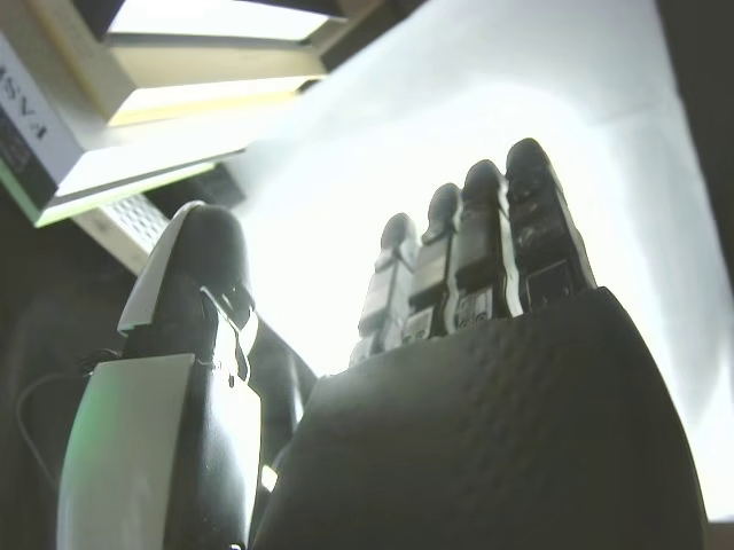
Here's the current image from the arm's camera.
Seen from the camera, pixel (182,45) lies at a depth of 7.5 in.
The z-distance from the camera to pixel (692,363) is 18.3 in.
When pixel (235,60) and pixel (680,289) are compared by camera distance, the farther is pixel (680,289).
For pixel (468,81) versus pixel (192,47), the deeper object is pixel (468,81).
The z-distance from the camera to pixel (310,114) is 19.4 in.
